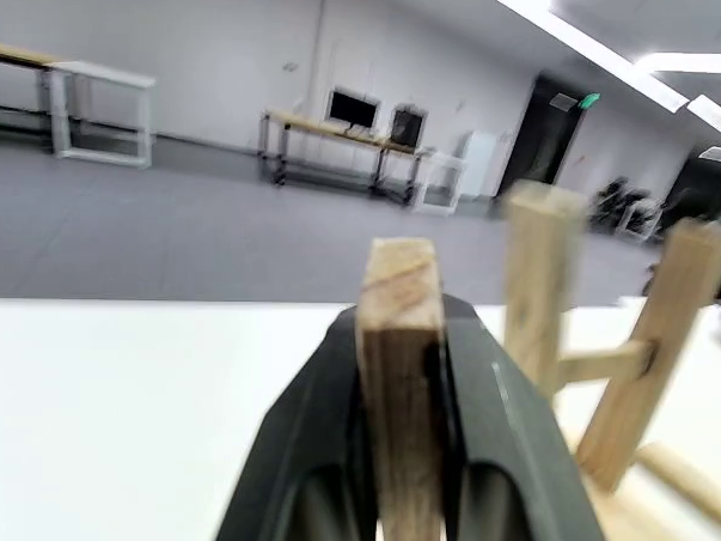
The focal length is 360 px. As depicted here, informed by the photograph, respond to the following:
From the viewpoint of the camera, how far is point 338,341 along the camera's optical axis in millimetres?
72

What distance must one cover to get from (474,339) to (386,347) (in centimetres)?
1.9

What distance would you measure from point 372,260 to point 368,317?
2.3cm

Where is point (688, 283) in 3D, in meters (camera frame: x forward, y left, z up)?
(0.239, -0.227, -0.009)

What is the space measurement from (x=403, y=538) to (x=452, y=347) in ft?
0.15

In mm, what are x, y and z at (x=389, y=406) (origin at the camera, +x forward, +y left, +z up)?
(63, -5, -24)

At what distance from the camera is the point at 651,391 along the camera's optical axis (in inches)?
10.28

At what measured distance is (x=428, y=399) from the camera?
6.3 cm

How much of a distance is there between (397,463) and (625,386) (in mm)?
293

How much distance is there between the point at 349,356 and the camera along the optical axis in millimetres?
69

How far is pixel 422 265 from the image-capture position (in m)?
0.08

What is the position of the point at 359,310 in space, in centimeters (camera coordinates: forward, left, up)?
(6.4, 0.0, -0.7)

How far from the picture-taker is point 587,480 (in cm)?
29.0

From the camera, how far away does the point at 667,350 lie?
0.25m

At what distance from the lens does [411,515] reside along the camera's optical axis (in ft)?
0.23

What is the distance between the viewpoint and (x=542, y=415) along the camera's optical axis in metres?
0.06
